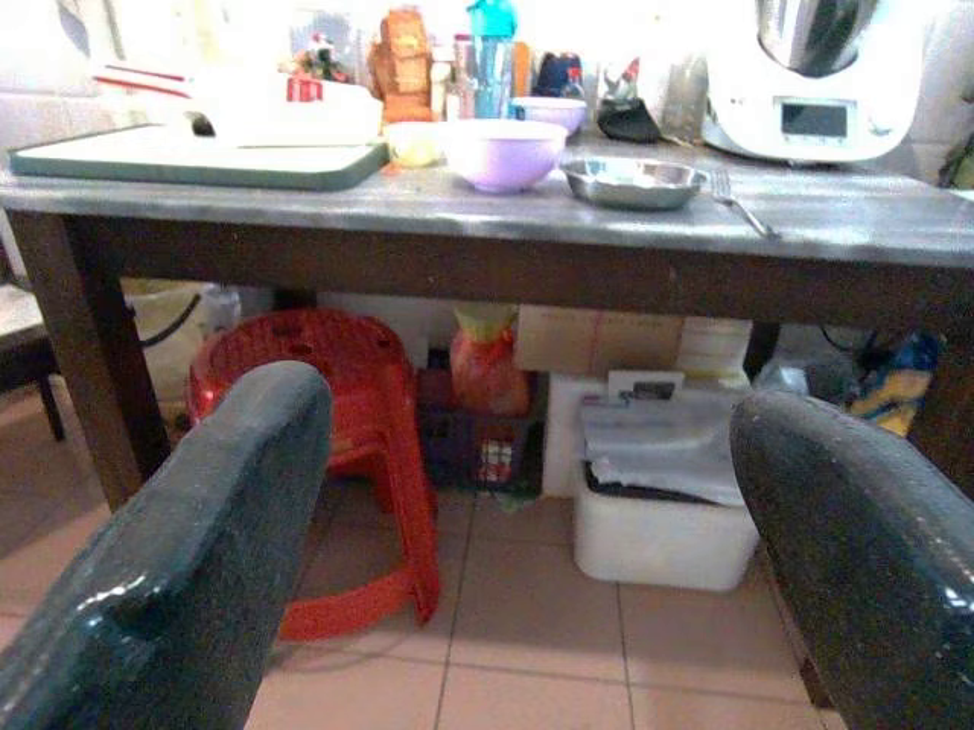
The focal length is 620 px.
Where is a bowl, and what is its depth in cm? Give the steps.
Location: (502, 155)
Edges: (446, 155), (559, 155)
Size in pixels = 559 − 446 = 113 px
True size ≈ 12.0 cm
Distance from the camera = focal length × true size / size in pixels = 620 × 12.0 / 113 = 65.8 cm
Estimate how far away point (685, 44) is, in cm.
106.5
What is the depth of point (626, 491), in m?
1.02
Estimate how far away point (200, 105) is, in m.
0.72
